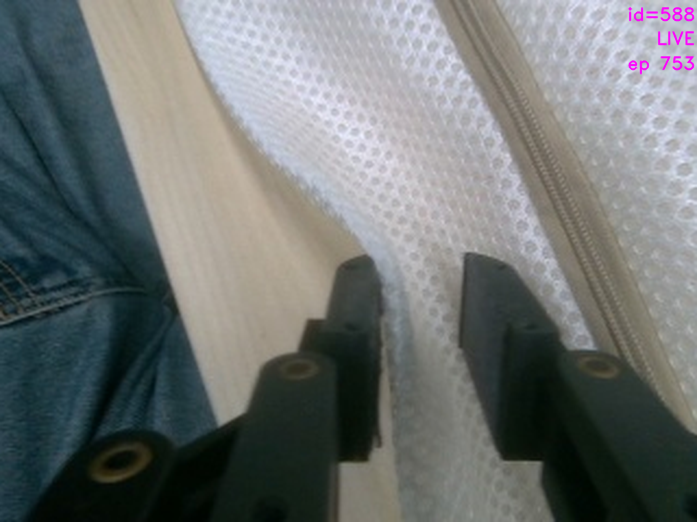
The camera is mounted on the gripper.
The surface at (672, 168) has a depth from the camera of 8.7cm.
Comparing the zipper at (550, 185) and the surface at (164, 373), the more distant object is the surface at (164, 373).
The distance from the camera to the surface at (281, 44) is 11.6cm.
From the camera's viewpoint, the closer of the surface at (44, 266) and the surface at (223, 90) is the surface at (223, 90).
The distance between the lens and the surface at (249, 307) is 10.6cm.
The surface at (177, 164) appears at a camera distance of 11.8cm.
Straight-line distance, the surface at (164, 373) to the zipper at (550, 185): 17.1cm.
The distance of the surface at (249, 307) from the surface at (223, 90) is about 5.5cm.
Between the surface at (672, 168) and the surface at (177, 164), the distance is 10.9cm.
